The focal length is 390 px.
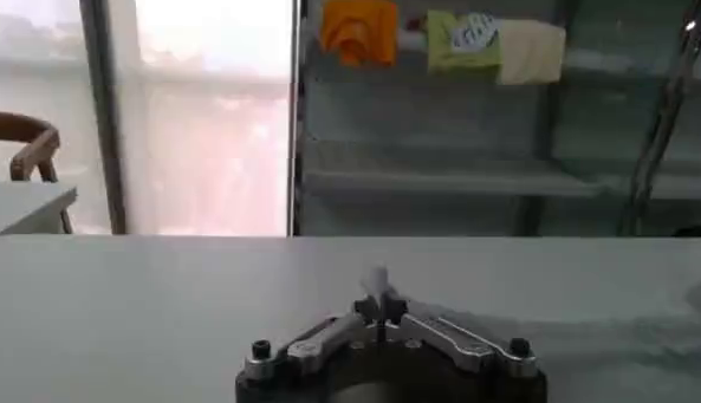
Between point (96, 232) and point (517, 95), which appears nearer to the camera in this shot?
point (517, 95)

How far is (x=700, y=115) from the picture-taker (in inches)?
61.84

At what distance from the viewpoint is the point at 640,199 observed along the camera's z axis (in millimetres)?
1087

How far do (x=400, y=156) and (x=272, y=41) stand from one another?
65.0 cm

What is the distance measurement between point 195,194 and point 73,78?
1.929ft

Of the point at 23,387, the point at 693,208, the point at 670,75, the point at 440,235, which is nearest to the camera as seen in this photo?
the point at 23,387

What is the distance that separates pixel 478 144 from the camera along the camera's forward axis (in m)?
1.473

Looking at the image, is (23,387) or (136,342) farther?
(136,342)

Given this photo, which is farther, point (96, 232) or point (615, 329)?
point (96, 232)

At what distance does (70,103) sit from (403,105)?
1231mm

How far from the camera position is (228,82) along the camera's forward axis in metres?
1.476

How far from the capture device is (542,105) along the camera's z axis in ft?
4.741

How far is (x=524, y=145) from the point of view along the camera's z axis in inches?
59.03

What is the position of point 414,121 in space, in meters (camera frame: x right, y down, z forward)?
(0.229, -0.287, 1.404)

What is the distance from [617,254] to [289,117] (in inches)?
48.01

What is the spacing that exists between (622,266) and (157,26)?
1.551m

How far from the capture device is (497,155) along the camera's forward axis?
141.7cm

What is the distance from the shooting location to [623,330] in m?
0.365

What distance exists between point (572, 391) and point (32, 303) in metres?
0.449

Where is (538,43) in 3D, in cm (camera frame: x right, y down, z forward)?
(48.9, -41.1, 101.2)

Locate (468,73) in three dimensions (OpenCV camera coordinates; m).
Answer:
(0.306, -0.329, 1.009)

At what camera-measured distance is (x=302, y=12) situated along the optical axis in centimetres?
127.0

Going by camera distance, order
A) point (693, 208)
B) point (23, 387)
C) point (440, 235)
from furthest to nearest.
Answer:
point (693, 208) → point (440, 235) → point (23, 387)
